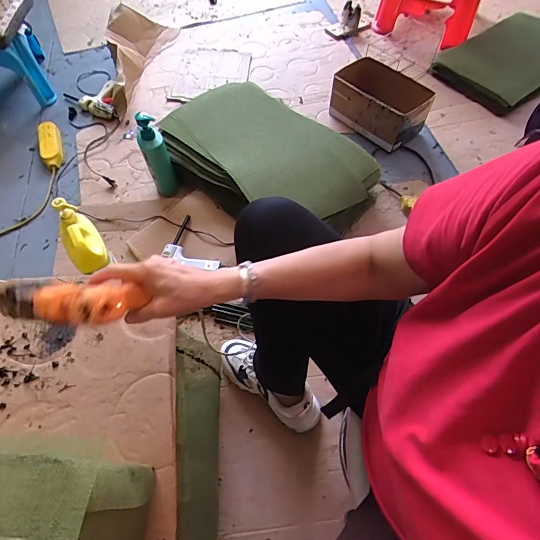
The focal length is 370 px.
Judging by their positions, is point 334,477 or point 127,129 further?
point 127,129

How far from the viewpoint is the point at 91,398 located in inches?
20.09

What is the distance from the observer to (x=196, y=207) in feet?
3.45

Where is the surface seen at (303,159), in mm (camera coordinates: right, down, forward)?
(90, -293, 984)

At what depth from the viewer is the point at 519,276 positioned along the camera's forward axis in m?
0.25

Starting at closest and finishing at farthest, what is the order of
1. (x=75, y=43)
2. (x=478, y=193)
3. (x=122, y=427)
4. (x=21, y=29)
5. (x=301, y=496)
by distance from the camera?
(x=478, y=193)
(x=122, y=427)
(x=301, y=496)
(x=21, y=29)
(x=75, y=43)

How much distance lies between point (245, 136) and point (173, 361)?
0.72 meters

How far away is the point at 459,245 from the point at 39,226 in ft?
3.66

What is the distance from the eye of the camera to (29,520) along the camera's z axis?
0.769 ft

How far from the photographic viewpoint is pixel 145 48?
1.42m

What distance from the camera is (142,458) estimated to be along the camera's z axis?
18.82 inches

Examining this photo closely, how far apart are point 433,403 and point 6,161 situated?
4.510ft

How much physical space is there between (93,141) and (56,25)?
0.79 meters

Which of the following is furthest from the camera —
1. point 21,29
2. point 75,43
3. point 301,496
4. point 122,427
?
point 75,43

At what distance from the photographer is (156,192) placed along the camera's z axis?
1119 millimetres

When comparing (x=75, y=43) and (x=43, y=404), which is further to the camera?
(x=75, y=43)

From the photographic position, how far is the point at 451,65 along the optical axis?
1.36m

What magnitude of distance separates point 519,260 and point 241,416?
69.1 cm

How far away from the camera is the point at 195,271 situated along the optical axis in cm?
44.9

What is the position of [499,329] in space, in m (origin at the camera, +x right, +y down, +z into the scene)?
(0.158, 0.041, 0.257)

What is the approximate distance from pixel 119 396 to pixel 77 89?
1.27m

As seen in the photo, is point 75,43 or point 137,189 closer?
point 137,189

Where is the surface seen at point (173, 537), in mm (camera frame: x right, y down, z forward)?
(-116, 320, 446)
